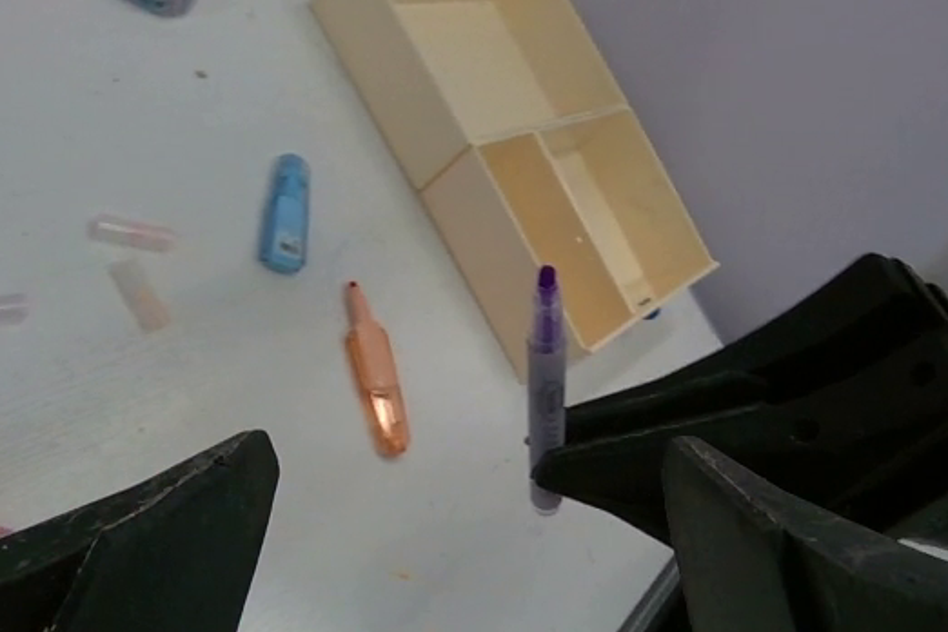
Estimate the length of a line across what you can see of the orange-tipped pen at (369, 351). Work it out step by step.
Real span ≈ 11.7 cm
Edge pixels: (350, 282), (399, 453)
Span in pixels = √((399 − 350)² + (453 − 282)²) = 178 px
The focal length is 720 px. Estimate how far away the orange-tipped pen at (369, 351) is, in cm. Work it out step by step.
Depth = focal length × real span / span in pixels = 720 × 11.7 / 178 = 47.3 cm
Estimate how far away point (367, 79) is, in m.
0.526
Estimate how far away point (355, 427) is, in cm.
44.6
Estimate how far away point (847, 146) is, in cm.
65.4
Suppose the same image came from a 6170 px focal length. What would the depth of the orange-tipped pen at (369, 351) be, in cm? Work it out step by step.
Depth = focal length × real span / span in pixels = 6170 × 11.7 / 178 = 405.6 cm
